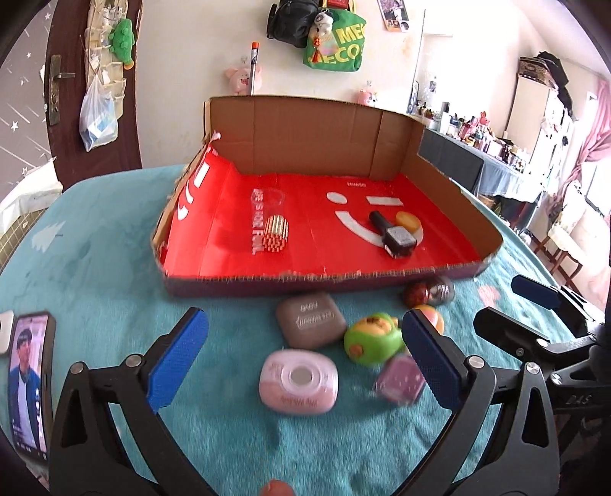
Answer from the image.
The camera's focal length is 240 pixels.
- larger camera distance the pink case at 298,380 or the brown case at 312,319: The brown case
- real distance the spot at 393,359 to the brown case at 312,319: 6.9cm
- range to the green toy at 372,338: 14.6cm
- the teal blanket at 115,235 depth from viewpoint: 23.4cm
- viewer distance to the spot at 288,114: 33.0cm
